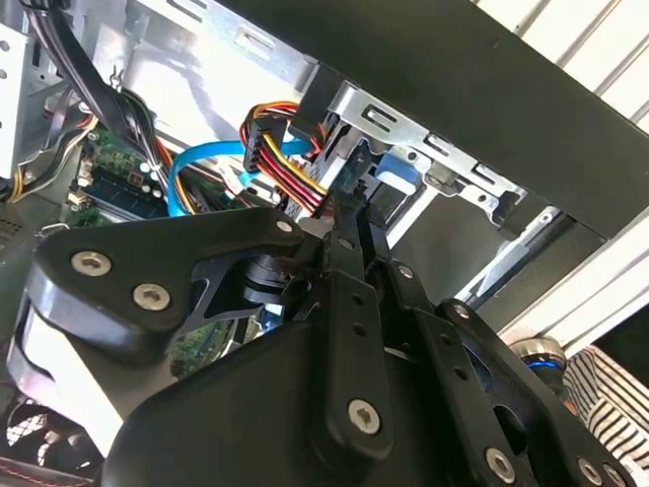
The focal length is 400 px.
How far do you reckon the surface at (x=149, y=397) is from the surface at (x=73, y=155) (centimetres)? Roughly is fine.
32 centimetres
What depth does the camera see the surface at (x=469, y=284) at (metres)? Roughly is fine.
0.18 metres
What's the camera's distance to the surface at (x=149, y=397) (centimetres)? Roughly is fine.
6 centimetres
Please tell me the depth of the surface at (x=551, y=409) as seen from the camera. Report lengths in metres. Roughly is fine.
0.09 metres
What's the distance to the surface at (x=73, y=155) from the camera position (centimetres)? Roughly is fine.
32 centimetres
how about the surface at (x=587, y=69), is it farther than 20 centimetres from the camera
yes
